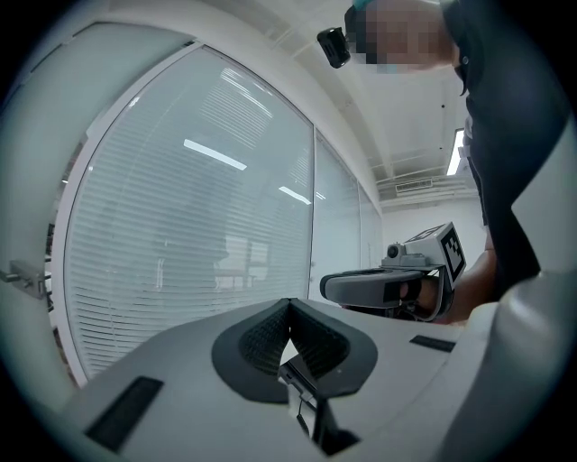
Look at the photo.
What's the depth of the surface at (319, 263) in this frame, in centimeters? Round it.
90
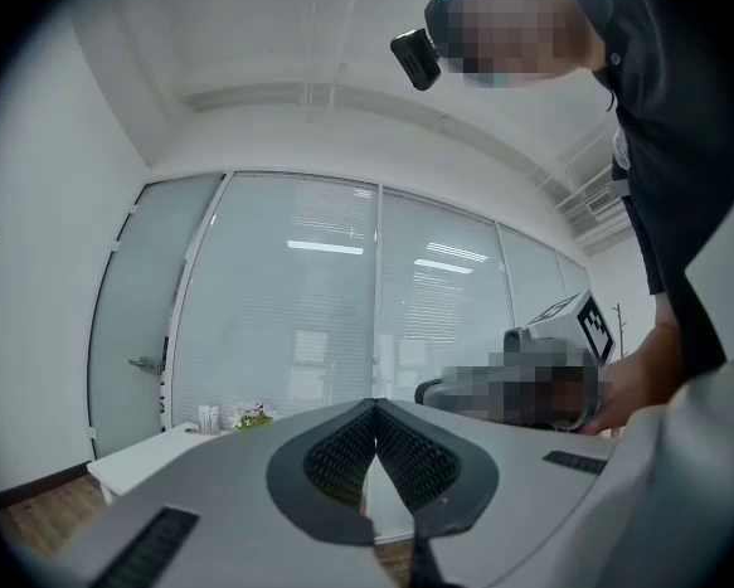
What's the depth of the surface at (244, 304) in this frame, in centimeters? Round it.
91
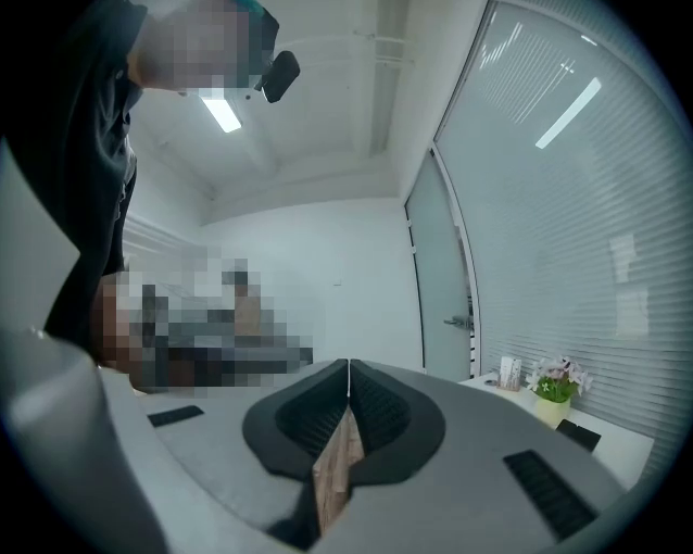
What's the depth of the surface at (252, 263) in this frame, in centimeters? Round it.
201
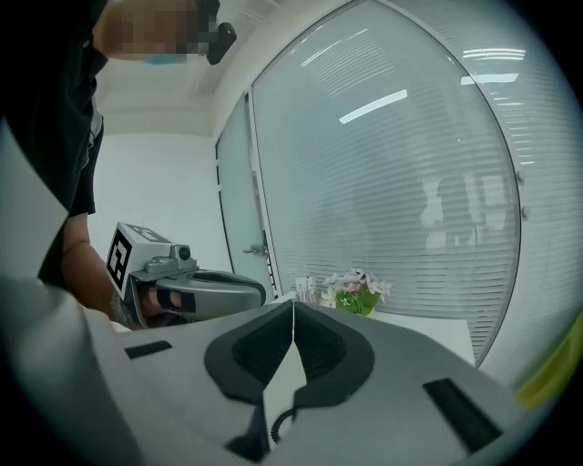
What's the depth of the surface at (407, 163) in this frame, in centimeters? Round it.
33
